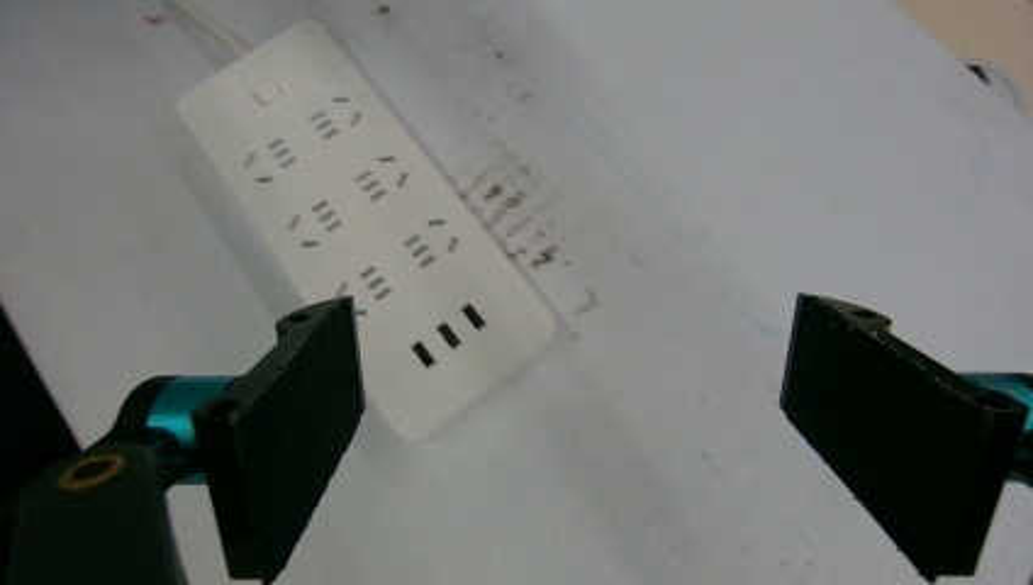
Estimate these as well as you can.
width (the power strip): 0.084 metres
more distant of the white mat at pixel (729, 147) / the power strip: the white mat
